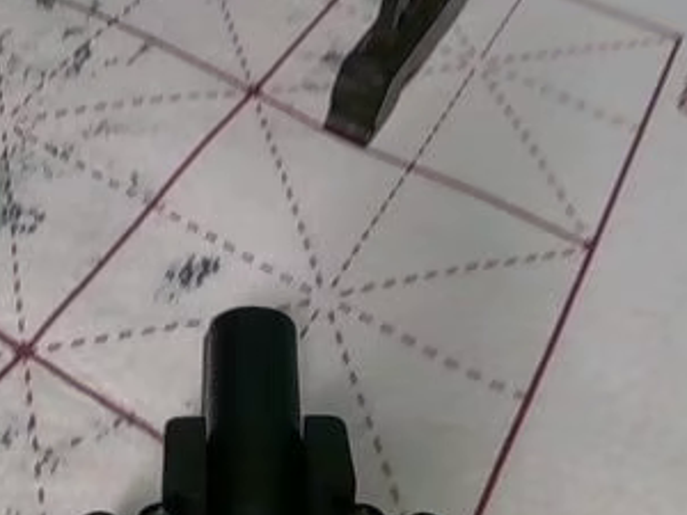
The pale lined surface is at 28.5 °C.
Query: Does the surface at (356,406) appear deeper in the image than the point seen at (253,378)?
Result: Yep
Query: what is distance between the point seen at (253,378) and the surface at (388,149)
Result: 10.3 cm
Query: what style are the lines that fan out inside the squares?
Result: Dashed
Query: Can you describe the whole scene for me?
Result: The camera looks down at a pale surface printed with a grid of solid reddish lines and dashed dark lines. A black, rounded part sticks up from the bottom edge, and a dark, elongated object enters from the top. There are scattered dark smudges on the surface, mostly toward the left.
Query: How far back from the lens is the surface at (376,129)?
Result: 24.4 cm
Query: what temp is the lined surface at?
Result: 28.5 °C
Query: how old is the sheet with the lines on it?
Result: Can't tell from the photo.
